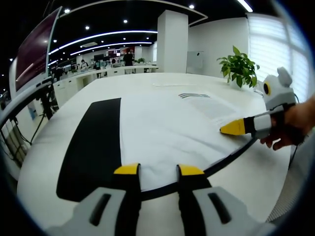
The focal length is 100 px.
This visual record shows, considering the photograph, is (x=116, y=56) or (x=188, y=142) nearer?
(x=188, y=142)

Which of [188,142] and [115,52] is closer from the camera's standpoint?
[188,142]

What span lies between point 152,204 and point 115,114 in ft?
0.694

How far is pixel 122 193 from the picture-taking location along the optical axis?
0.046 meters

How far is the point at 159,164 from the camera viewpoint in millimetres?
121

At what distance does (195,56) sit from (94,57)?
4.822 m

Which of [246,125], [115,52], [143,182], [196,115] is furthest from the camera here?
[115,52]

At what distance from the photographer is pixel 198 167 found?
114 millimetres

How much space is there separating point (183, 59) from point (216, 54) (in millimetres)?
1027

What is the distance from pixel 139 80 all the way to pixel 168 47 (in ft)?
7.779

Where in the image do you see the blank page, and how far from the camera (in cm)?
[162,127], 18.9 cm

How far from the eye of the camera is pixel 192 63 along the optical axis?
3.089 metres

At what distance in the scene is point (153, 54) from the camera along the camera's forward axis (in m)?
5.886

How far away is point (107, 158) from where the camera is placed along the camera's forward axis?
0.421 ft

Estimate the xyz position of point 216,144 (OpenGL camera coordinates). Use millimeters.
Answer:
(94, -43, -145)

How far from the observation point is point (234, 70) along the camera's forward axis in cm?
60.0

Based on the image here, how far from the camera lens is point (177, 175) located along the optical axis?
10.2cm

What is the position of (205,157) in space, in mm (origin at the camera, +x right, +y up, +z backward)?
(65, -55, -126)
